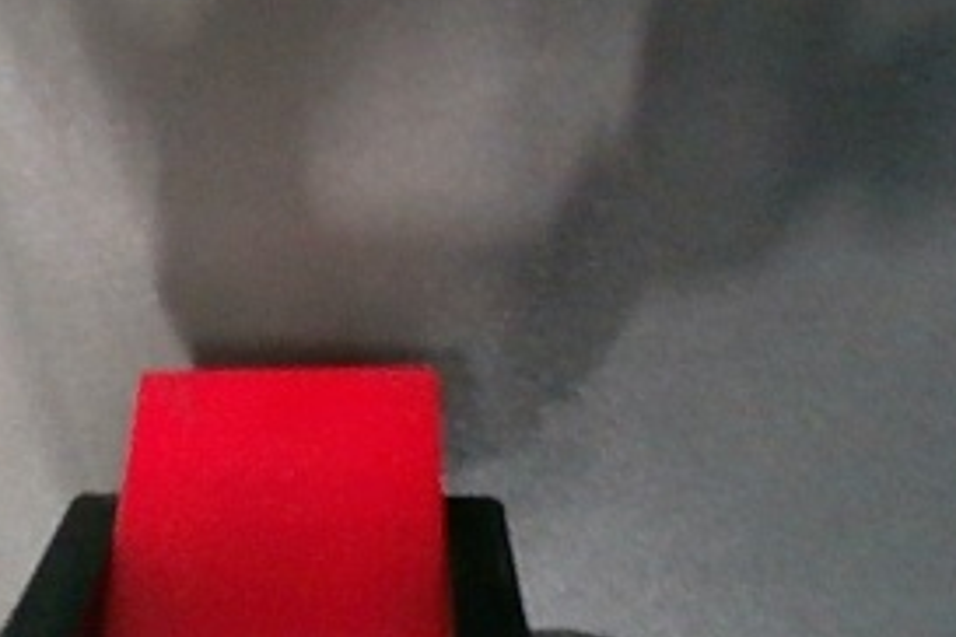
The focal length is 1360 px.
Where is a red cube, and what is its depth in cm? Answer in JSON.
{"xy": [278, 621], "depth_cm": 13.0}
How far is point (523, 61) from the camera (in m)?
0.136
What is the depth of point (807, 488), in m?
0.173
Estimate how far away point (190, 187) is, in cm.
15.2
